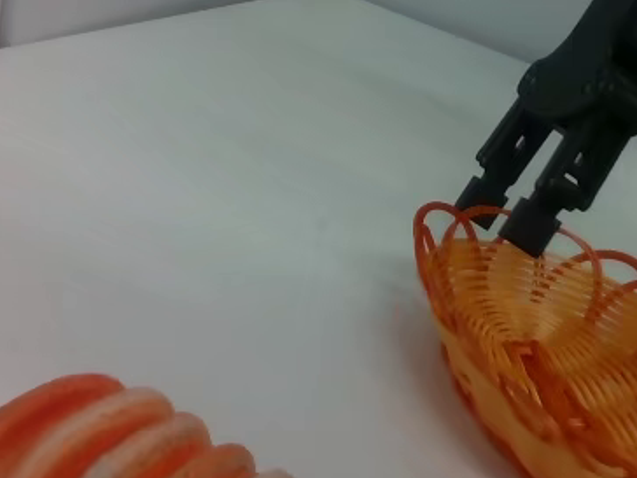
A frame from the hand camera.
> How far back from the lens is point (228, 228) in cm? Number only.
46.4
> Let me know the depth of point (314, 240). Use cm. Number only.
47.4
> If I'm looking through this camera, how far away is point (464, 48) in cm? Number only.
85.2
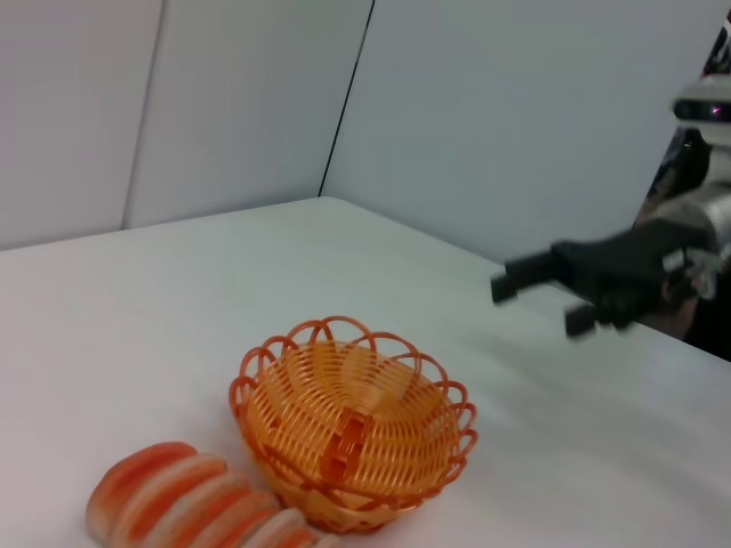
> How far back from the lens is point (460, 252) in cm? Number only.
87.0
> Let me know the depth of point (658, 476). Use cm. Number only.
47.6
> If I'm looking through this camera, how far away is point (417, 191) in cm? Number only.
89.4
